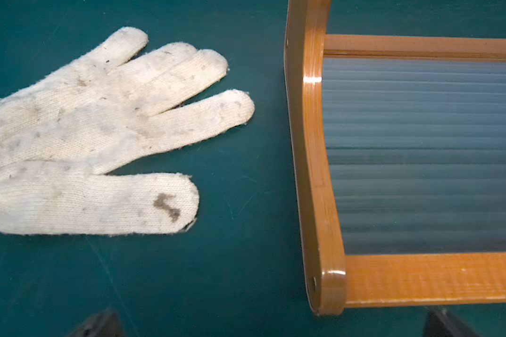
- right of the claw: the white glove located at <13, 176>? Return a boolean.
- False
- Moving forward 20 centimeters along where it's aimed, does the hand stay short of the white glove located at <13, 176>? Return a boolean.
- False
